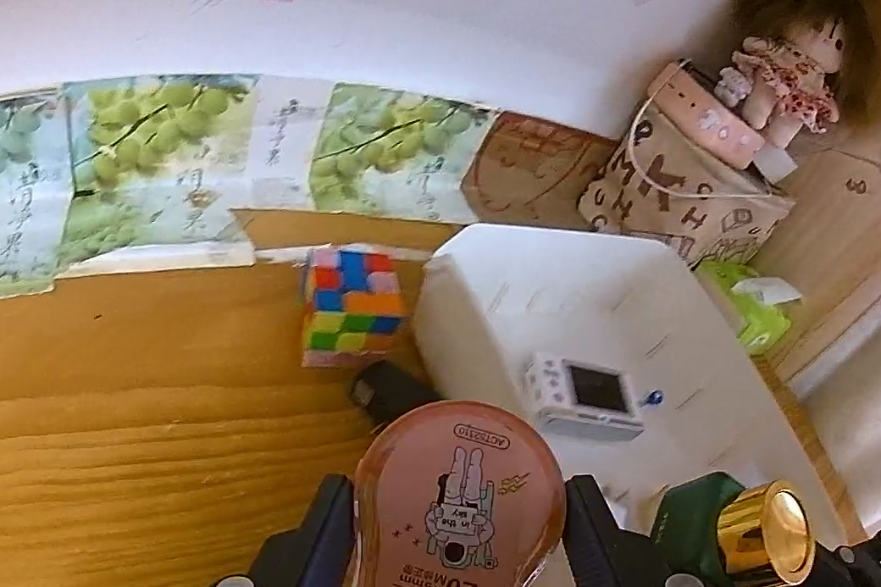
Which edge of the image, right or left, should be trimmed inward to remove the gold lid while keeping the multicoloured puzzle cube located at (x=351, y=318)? Right
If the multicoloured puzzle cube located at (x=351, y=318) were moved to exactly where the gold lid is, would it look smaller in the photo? No
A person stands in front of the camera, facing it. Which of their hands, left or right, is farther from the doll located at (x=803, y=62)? Right
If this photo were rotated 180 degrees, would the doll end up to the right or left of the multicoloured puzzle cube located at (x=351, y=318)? Left
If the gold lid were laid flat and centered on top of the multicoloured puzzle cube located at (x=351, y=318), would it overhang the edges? No
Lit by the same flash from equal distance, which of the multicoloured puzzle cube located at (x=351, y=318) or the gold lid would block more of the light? The multicoloured puzzle cube
